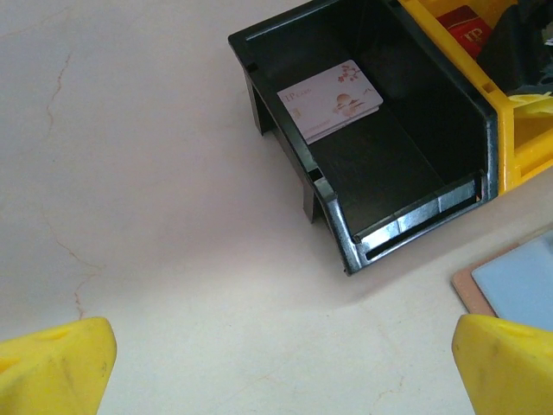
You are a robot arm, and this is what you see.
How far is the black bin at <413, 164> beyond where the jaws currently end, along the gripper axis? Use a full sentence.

In the gripper's forward direction, the gap from the tips to the black bin at <413, 164> measures 0.197m.

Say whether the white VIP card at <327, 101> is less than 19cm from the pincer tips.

no

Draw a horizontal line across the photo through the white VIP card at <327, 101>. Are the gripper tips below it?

Yes.

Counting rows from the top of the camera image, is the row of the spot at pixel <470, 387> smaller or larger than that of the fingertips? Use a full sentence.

The row number is larger for the spot at pixel <470, 387>.

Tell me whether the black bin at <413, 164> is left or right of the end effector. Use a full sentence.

For alignment with the black bin at <413, 164>, the direction of travel is right.

